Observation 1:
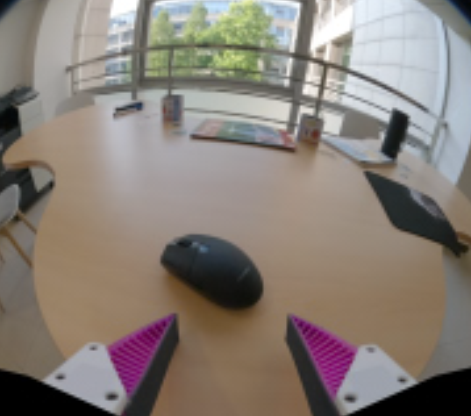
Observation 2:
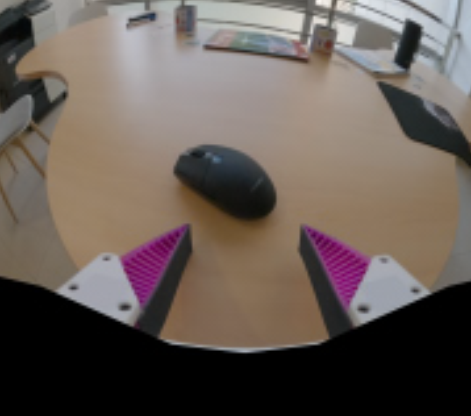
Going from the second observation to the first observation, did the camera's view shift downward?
No

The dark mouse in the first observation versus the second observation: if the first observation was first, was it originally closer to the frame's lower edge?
Yes

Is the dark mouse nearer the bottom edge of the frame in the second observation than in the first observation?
No

